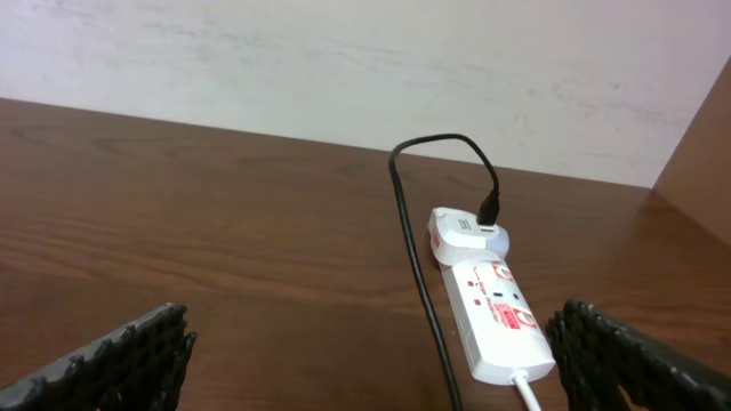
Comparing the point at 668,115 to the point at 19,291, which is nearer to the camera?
the point at 19,291

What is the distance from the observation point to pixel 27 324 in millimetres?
262

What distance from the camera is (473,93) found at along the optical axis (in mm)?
580

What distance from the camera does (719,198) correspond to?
0.543 meters

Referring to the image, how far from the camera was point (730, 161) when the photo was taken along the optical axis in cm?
53.4

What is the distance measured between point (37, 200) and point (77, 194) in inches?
1.35

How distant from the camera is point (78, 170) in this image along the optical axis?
440mm

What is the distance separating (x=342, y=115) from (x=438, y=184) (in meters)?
0.193

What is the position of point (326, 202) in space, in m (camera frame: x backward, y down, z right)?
(-0.450, -0.001, -0.044)

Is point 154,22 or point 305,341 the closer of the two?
point 305,341

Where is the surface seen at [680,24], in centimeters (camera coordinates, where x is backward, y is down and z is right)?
(-53.0, -25.8, 45.8)

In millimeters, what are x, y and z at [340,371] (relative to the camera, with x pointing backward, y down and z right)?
(-263, 120, -15)

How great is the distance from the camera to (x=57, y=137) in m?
0.507

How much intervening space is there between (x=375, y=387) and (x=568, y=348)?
0.197 m

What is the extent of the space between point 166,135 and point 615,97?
699mm

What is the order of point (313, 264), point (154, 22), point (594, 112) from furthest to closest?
1. point (594, 112)
2. point (154, 22)
3. point (313, 264)

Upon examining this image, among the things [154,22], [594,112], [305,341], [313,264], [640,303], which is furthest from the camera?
[594,112]

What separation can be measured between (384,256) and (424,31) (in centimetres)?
34.8

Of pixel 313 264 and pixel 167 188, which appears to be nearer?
pixel 313 264

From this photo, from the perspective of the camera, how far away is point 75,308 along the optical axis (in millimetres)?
278

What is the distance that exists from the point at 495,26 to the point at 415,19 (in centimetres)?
11.6

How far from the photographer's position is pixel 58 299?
283 millimetres

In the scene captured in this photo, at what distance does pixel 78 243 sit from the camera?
0.337m
